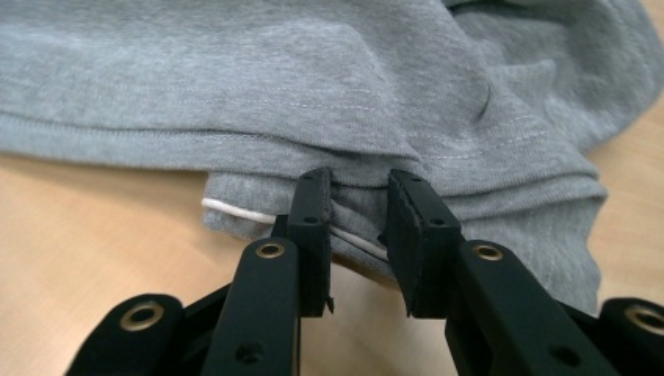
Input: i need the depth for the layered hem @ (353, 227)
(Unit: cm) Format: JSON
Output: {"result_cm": 10.9}
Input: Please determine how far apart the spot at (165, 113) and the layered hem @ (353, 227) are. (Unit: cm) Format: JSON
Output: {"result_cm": 7.8}
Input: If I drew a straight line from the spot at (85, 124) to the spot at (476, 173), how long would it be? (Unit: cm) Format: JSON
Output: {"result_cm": 13.8}
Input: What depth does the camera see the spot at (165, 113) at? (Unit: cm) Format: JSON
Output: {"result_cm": 12.0}
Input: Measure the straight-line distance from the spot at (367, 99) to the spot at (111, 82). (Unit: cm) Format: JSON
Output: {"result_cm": 9.8}
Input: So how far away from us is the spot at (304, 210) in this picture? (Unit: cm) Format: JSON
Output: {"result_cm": 8.1}
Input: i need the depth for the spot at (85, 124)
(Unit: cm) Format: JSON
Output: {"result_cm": 12.1}
